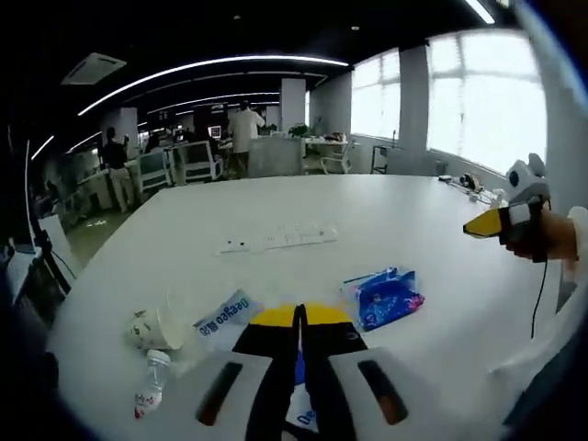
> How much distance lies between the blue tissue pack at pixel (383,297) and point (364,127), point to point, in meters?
4.073
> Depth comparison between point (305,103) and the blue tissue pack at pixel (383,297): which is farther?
point (305,103)
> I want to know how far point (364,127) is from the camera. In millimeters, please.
3596
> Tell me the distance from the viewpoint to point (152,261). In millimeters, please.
354
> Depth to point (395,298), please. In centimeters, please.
28.1
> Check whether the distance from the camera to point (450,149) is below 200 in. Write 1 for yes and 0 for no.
1
